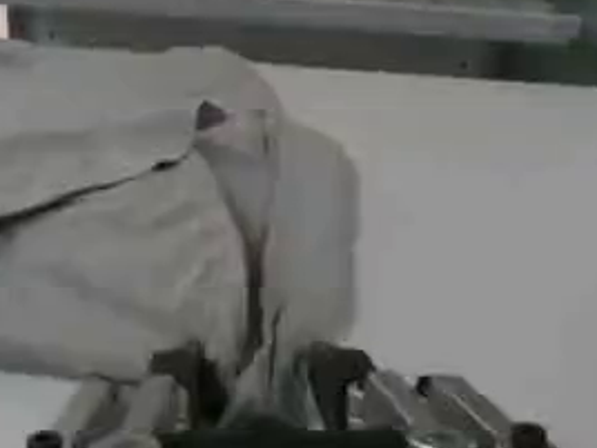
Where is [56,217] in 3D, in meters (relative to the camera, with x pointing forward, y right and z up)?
(0.296, -0.099, 0.003)

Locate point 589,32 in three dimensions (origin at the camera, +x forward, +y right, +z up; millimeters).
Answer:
(1078, 413, 273)

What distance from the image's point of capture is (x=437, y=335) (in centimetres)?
26.1

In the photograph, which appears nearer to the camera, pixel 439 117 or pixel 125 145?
pixel 125 145

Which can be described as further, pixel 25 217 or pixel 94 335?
pixel 25 217

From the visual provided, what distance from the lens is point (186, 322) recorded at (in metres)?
0.242

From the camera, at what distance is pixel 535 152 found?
42.5cm

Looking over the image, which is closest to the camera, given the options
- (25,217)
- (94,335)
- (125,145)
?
(94,335)

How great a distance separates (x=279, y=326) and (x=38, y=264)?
0.317ft

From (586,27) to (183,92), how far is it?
82.1cm

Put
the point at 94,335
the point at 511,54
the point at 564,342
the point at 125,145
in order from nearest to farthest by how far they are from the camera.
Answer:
the point at 94,335 < the point at 564,342 < the point at 125,145 < the point at 511,54

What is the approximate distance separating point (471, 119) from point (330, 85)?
9.7cm

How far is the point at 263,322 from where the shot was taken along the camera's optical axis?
0.247 meters

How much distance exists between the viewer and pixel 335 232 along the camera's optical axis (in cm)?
30.8

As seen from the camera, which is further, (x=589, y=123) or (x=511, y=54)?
(x=511, y=54)

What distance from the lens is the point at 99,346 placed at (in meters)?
0.232

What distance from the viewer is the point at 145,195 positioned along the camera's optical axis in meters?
0.314

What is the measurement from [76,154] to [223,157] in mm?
70

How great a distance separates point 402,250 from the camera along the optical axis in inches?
12.28

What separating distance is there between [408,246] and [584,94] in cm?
28.1

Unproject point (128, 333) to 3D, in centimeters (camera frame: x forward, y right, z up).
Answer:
(23.9, -5.6, -3.6)

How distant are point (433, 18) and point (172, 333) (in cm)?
89.0

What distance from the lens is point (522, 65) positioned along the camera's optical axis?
4.468ft
